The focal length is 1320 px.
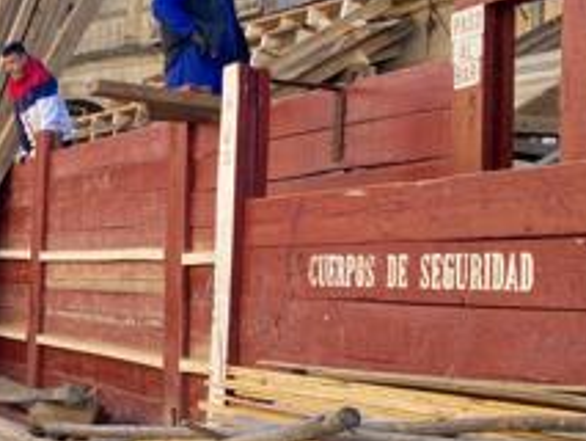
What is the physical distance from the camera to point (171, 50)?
26.8ft

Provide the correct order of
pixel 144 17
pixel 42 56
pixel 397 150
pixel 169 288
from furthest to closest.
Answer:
pixel 144 17
pixel 42 56
pixel 169 288
pixel 397 150

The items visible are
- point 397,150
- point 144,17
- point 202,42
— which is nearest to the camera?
point 397,150

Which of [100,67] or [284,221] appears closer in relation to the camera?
[284,221]

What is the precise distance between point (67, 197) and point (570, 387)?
202 inches

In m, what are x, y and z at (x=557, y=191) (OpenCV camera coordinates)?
(0.80, -0.09, 4.24)

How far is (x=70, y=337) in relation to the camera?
844 centimetres

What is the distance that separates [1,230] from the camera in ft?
32.3

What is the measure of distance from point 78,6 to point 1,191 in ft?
5.00

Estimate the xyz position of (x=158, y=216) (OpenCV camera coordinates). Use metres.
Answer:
(-0.74, -0.02, 7.22)

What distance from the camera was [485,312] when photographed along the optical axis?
4.53 metres

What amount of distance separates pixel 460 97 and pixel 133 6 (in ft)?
73.2

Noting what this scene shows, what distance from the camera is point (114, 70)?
87.1 feet

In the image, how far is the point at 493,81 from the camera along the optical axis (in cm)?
475

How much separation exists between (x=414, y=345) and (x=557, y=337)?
700 mm

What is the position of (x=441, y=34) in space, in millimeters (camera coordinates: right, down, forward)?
(1610, -2054, 14920)

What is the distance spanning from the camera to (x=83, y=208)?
8.29 m

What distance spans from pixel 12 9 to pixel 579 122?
6.67m

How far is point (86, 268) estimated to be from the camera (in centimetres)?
822

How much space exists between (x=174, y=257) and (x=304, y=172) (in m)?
1.09

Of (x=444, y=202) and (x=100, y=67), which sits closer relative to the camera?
(x=444, y=202)

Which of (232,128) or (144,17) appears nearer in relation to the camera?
(232,128)

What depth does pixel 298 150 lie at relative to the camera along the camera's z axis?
6133 millimetres
